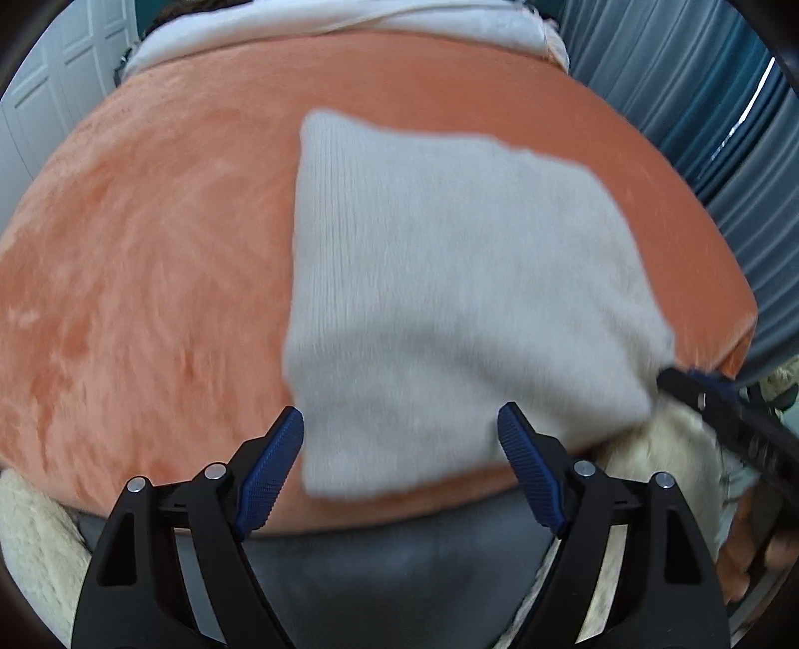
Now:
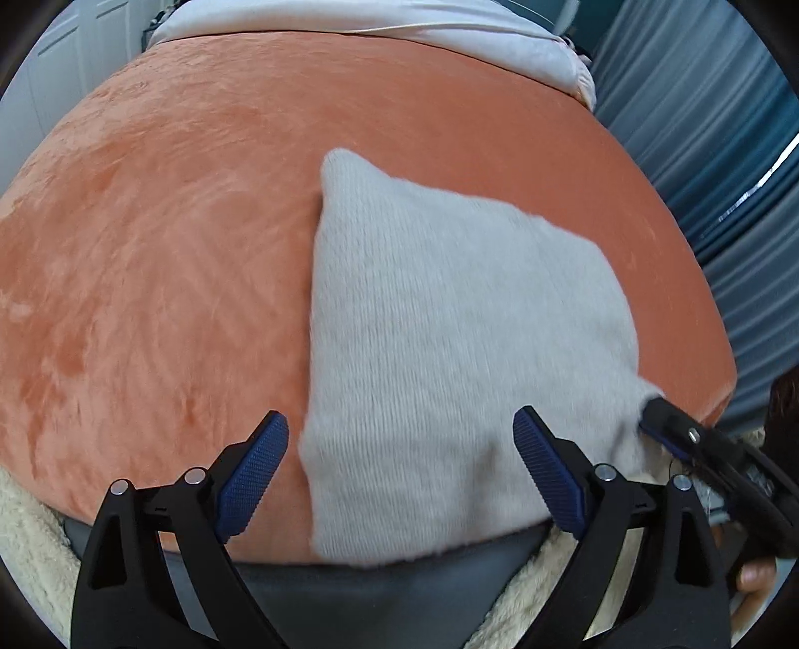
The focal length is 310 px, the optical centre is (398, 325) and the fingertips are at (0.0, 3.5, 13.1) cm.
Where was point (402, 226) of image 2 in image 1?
[379, 165]
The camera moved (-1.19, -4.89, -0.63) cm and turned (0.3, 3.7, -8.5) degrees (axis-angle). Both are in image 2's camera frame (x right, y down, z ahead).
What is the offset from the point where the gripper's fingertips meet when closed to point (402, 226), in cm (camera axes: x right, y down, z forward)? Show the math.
In image 1: (379, 165)
Lens distortion: too large to triangulate
Depth: about 18.2 cm
Right of the camera: about 0.3 cm
Down from the camera: about -6.0 cm
Offset = (right, down, depth) - fingertips = (0.3, -6.0, 18.2) - (0.0, 3.5, 13.1) = (0.3, -9.5, 5.1) cm
Between the fingers? no
